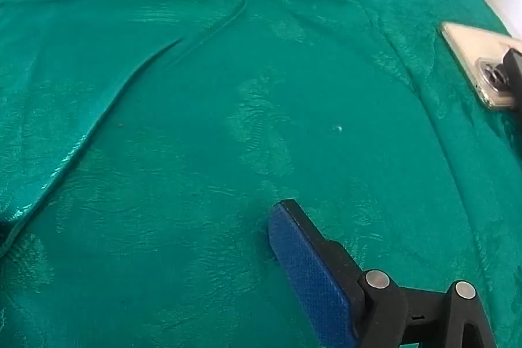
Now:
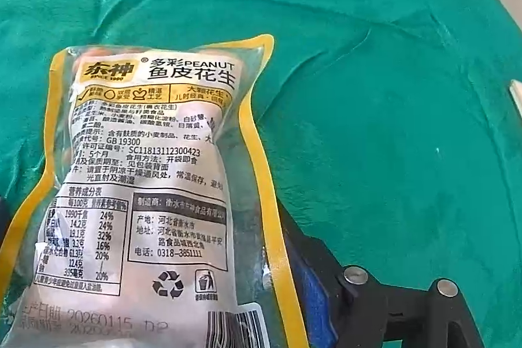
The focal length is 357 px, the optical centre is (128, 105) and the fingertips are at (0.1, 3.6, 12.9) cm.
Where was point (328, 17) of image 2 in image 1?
out of view
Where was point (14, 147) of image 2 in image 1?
out of view
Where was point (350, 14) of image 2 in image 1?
out of view
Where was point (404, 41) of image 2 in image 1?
[296, 4]
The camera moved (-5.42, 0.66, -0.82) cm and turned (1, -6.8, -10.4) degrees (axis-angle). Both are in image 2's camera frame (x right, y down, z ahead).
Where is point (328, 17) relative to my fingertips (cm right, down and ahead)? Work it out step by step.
Same point in image 1: out of view, so can't triangulate
Estimated depth ~ 18.6 cm
Right of the camera ~ 12.1 cm
Down from the camera ~ -5.4 cm
From the fingertips = (right, down, depth) - fingertips = (12.1, -5.4, 18.6) - (0.1, 3.6, 12.9) = (12.0, -9.0, 5.7) cm
Would closing now pinch that exact spot? no
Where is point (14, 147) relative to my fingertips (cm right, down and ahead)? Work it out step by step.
Same point in image 1: out of view, so can't triangulate
Estimated depth ~ 13.4 cm
Right of the camera = (x - centre x) * depth / focal length = (14 - 128) * 13.4 / 357 = -4.3 cm
Down from the camera = (y - centre y) * depth / focal length = (147 - 105) * 13.4 / 357 = 1.6 cm
From the fingertips = (right, down, depth) - fingertips = (-4.3, 1.6, 13.4) - (0.1, 3.6, 12.9) = (-4.4, -2.0, 0.5) cm
Would closing now pinch that exact spot? maybe
